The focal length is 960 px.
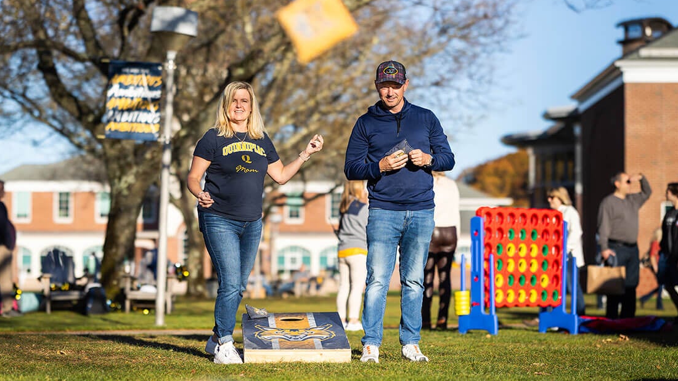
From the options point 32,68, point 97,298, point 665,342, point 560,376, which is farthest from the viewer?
point 32,68

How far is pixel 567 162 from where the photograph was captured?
56.6 metres

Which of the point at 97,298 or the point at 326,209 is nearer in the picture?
the point at 97,298

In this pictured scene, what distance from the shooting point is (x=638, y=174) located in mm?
14255

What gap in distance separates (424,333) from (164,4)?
1122 centimetres

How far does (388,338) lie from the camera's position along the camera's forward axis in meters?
10.8

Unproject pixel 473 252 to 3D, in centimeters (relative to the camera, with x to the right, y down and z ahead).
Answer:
(169, 78, 1213)

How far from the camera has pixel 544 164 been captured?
5735 centimetres

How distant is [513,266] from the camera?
12.1 metres

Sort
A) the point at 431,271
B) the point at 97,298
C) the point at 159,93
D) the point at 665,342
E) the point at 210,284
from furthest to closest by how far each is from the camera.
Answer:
the point at 210,284
the point at 97,298
the point at 159,93
the point at 431,271
the point at 665,342

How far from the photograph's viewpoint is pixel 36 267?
219ft

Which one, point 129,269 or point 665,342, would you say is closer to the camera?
point 665,342

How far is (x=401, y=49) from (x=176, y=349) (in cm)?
2003

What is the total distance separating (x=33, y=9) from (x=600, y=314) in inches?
489

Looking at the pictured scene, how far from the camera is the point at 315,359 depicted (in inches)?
291

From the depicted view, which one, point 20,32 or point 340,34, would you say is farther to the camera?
point 20,32

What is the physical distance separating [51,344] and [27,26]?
11799mm

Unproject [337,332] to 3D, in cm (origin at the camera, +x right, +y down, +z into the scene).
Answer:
(-1, 115, 778)

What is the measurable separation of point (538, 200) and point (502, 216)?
46.2 metres

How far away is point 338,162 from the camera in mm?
33634

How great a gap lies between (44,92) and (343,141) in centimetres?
860

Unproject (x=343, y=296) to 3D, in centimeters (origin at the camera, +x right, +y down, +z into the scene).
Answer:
(6, 134, 1215)

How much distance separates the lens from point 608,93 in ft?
134
